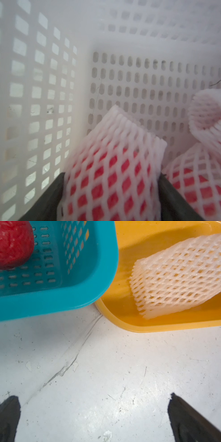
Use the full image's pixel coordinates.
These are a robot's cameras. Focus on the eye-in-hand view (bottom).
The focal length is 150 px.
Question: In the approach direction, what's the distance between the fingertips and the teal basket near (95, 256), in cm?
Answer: The teal basket near (95, 256) is 4.4 cm ahead.

